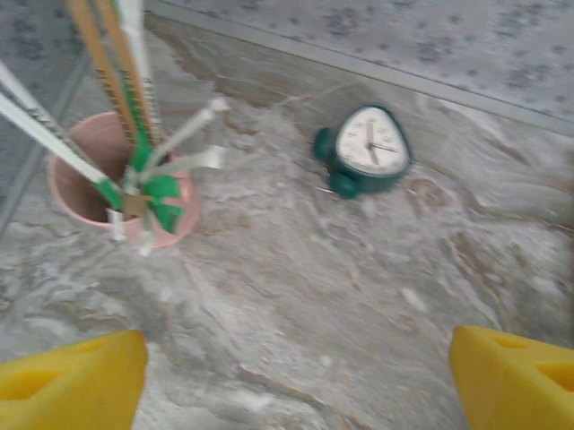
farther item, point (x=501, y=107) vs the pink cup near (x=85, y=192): Point (x=501, y=107)
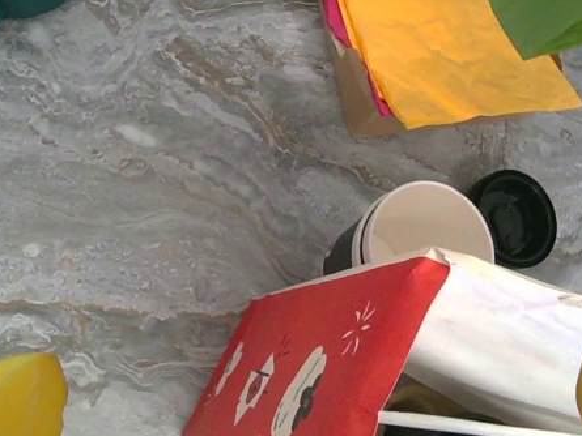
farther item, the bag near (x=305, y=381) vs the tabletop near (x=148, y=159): The tabletop
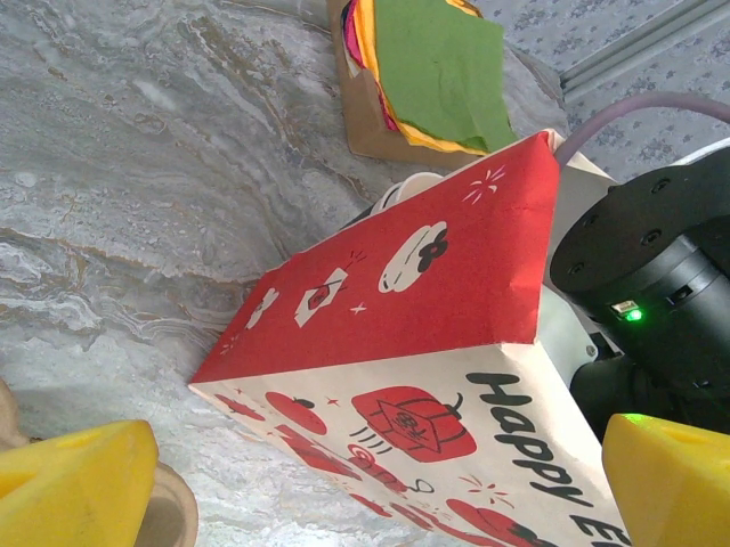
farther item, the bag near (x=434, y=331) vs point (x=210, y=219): Point (x=210, y=219)
